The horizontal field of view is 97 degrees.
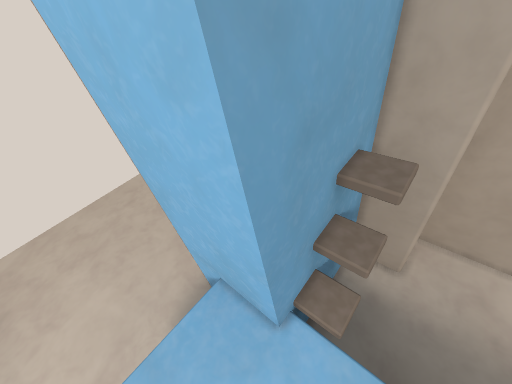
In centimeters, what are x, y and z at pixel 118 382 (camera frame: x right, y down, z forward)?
(-71.9, 99.7, 119.1)

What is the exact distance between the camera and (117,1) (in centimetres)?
31.5

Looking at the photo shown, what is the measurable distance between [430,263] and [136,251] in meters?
2.065

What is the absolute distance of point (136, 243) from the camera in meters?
1.880

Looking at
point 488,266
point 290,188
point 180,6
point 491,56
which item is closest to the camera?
point 180,6

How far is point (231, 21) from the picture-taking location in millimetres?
270

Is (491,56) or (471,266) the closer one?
(491,56)

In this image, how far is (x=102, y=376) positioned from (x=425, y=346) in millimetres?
1668

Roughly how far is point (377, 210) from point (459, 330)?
2.301ft

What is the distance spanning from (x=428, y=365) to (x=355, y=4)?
1.450m

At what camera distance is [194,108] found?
35.0cm

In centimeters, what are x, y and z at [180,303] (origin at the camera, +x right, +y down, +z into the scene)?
(-48.1, 71.0, 145.0)

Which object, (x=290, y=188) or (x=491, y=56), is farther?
(x=491, y=56)

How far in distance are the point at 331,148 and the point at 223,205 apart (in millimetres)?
354

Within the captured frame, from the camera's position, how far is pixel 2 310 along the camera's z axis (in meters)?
1.614

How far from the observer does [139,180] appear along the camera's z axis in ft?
8.414

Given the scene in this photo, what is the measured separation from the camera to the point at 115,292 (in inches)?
62.16

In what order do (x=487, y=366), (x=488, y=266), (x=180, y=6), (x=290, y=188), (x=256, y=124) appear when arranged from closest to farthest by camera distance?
(x=180, y=6), (x=256, y=124), (x=290, y=188), (x=487, y=366), (x=488, y=266)

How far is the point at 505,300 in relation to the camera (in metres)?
1.190

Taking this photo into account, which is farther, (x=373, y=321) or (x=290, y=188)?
(x=373, y=321)

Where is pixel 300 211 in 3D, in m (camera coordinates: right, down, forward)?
(0.125, 0.055, 0.638)

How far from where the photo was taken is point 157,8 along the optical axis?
10.71 inches

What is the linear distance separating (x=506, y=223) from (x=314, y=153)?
1.260 m
